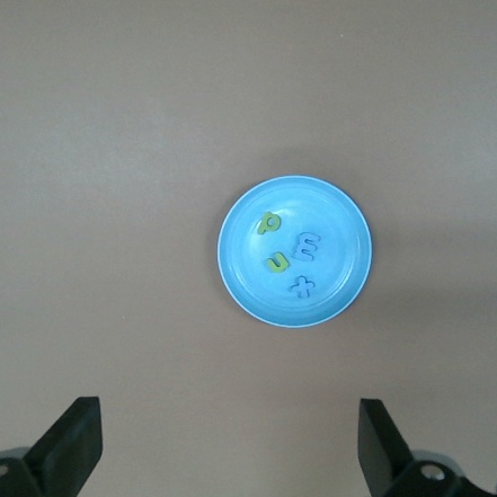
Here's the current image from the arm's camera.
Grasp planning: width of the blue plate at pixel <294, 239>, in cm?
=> 20.1
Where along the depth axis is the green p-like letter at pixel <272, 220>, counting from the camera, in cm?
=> 58.3
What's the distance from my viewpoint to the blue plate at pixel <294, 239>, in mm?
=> 586
